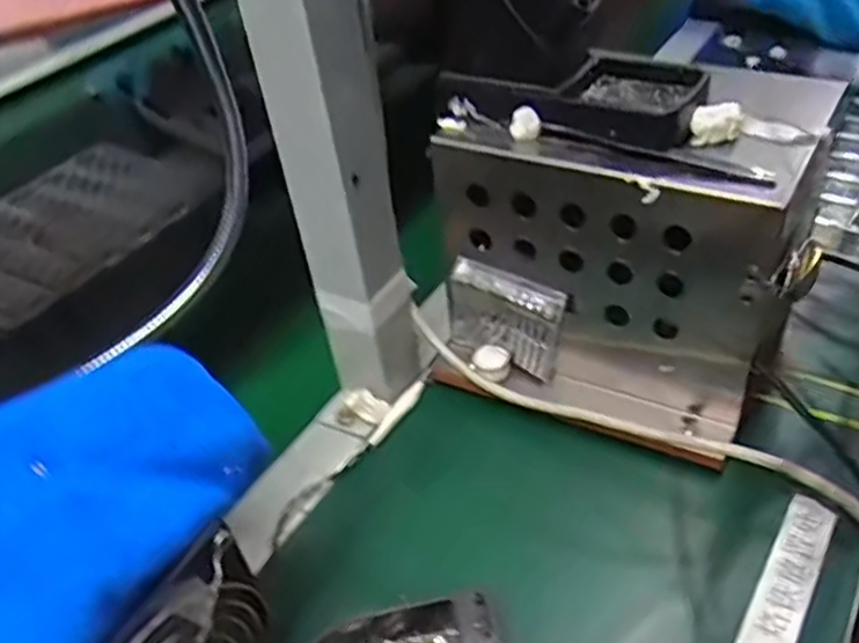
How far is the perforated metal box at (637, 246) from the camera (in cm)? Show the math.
Edge pixels: (430, 158), (827, 158)
Physical span ≈ 24.0 cm
Span in the image = 827 − 430 = 397 px
Focal length ≈ 800 px
Distance = focal length × physical span / span in the image = 800 × 24.0 / 397 = 48.4 cm
